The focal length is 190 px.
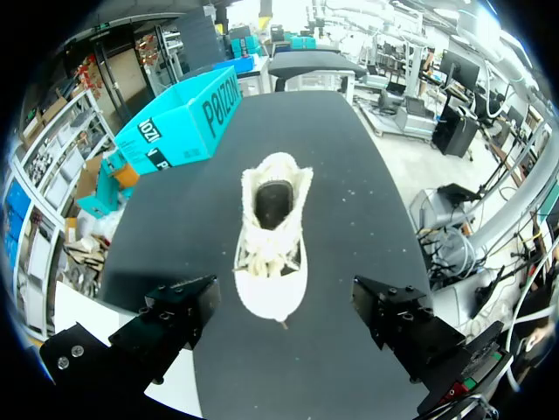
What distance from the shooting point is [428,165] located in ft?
4.378

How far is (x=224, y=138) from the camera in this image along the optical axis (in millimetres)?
463

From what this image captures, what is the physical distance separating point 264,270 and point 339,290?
0.115 metres

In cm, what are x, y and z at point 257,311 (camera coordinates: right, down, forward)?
(-3.3, 11.5, 19.7)

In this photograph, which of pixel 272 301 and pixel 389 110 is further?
pixel 389 110

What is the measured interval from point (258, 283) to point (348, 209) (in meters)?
0.196

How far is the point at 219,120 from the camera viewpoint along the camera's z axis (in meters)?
0.443

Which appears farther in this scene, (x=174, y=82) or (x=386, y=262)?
(x=174, y=82)

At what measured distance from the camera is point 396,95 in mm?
1585

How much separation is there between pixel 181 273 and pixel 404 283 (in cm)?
36.1

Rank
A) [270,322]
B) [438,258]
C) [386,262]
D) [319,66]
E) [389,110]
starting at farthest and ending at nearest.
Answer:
1. [389,110]
2. [319,66]
3. [438,258]
4. [386,262]
5. [270,322]

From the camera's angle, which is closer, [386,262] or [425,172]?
[386,262]

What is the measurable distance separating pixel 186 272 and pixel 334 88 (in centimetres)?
300.7

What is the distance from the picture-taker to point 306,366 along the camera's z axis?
0.594 ft

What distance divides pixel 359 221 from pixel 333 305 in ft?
0.465

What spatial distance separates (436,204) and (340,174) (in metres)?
0.828

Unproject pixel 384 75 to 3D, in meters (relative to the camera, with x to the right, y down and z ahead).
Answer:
(1.705, -2.378, 2.132)

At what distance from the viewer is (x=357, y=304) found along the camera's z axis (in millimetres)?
95

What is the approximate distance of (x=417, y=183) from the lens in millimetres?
1222

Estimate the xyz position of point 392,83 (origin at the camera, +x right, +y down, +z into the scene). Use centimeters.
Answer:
(131.1, -159.9, 153.3)

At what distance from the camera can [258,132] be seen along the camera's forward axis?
0.459 m

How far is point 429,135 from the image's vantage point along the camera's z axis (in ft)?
4.761

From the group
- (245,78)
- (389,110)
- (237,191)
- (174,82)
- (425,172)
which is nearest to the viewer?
(237,191)
